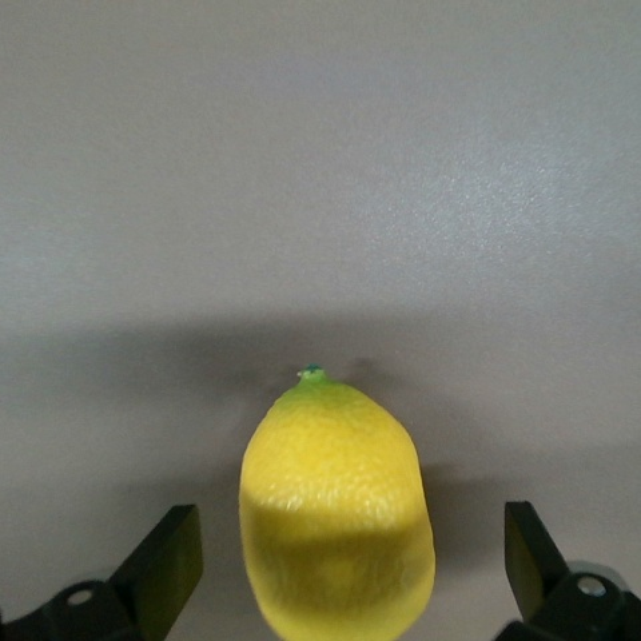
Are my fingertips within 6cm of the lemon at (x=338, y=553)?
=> yes
